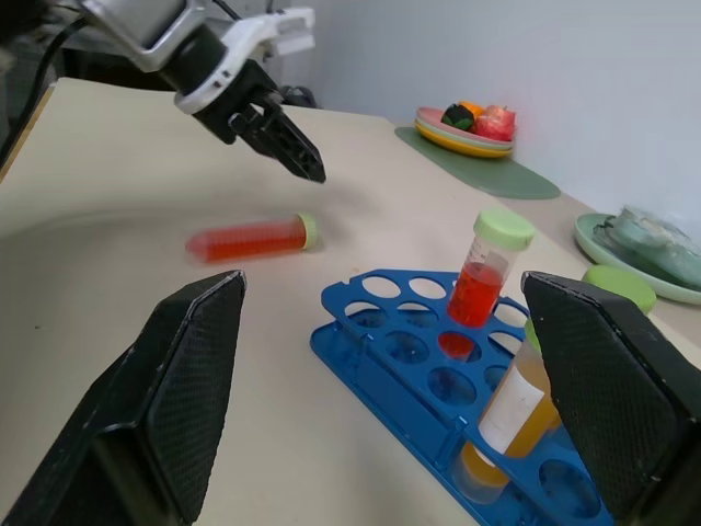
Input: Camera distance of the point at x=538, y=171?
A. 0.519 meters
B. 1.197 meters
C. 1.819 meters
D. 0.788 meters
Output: D
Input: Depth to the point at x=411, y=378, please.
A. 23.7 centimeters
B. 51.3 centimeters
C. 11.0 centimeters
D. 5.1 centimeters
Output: A
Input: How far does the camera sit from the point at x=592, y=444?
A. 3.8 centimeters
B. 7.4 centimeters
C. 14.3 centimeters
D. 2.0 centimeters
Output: B
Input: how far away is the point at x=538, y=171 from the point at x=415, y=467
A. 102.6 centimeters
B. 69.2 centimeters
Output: B
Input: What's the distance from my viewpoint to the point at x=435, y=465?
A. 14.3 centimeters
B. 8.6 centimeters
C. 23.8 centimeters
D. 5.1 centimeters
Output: C
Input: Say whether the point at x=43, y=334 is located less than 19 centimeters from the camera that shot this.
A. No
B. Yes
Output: A
